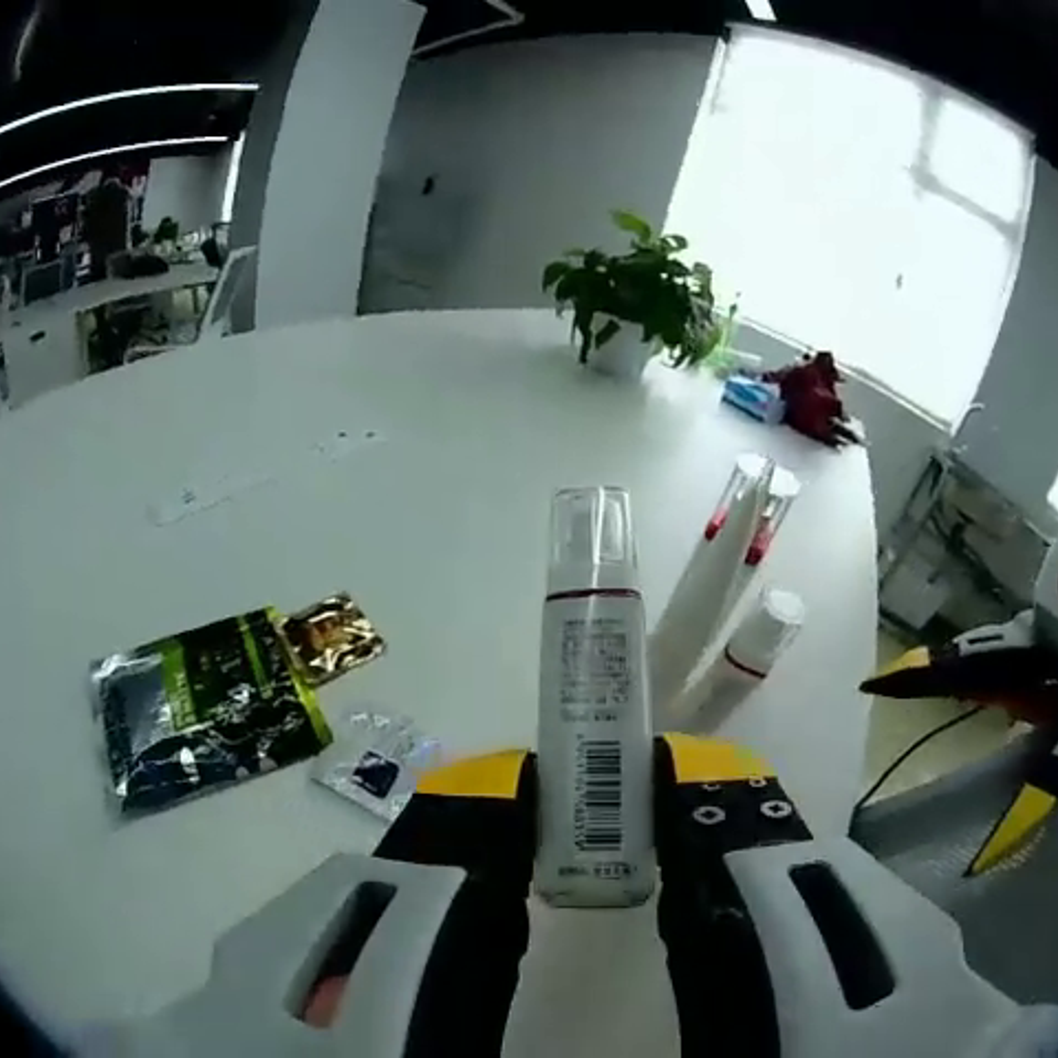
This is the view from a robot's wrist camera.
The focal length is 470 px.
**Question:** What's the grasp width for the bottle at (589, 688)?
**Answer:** Approx. 2.8 cm.

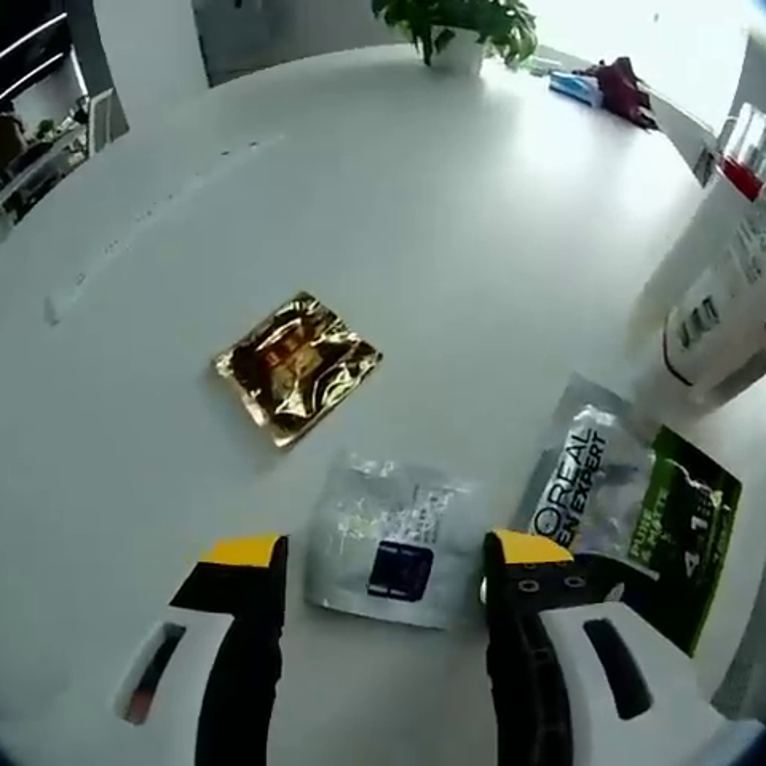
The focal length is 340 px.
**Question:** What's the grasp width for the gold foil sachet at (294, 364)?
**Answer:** Approx. 6.5 cm.

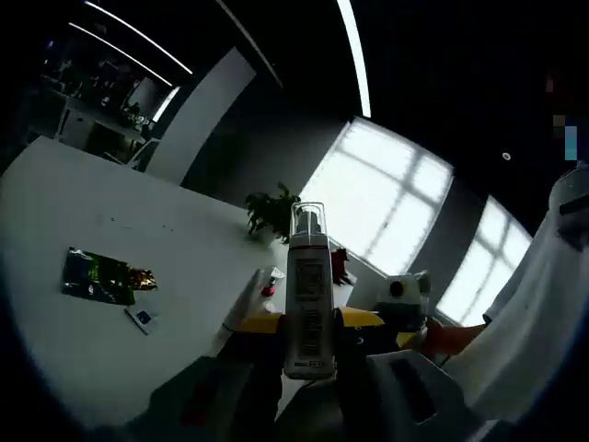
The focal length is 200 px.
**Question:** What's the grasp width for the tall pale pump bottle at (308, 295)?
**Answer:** Approx. 2.7 cm.

